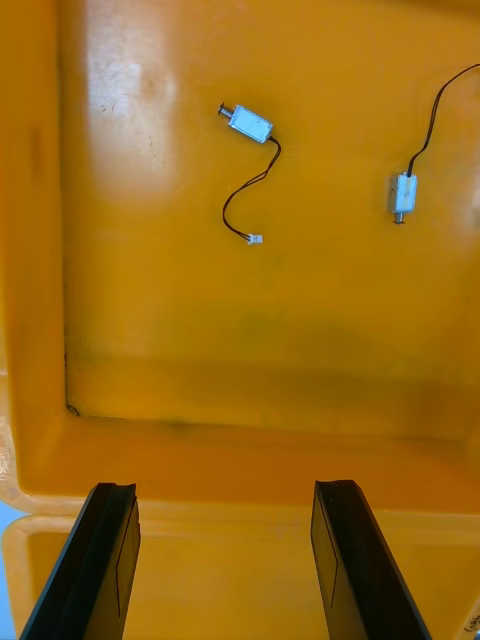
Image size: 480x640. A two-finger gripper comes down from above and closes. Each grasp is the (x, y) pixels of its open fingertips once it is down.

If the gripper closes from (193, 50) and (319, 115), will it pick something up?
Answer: No

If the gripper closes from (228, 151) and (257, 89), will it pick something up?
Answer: Yes

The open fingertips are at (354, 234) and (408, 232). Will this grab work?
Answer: No

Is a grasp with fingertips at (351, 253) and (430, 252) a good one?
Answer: No

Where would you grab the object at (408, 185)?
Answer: [[372, 199], [428, 198]]

